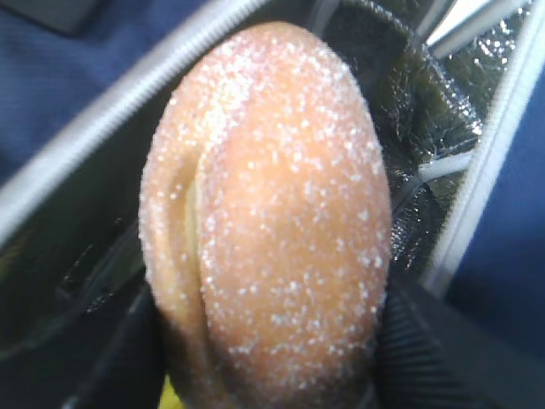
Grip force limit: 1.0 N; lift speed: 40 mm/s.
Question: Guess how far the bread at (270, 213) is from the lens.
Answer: The distance from the camera to the bread at (270, 213) is 75mm.

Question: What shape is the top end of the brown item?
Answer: Rounded, like an oval

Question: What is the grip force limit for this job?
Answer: The grip force limit is 1.0 N.

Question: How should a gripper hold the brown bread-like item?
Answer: Gently, without squeezing hard

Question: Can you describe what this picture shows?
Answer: A close-up of a golden-brown, bread-like item dusted with white grains, in front of dark shiny material with pale strips and blue areas around it.

